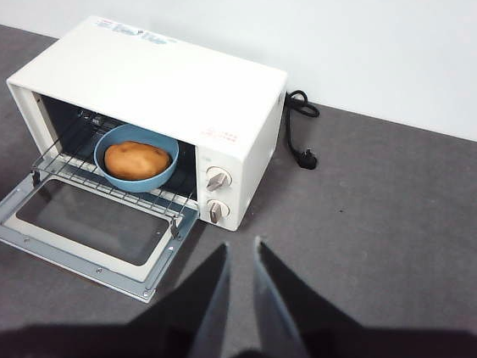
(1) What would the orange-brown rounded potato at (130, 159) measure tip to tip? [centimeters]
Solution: 9.2 cm
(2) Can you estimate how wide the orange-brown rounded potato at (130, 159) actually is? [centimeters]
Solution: 5.4 cm
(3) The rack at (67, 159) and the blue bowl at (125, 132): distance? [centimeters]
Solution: 15.0 cm
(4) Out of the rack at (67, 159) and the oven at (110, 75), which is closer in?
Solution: the oven
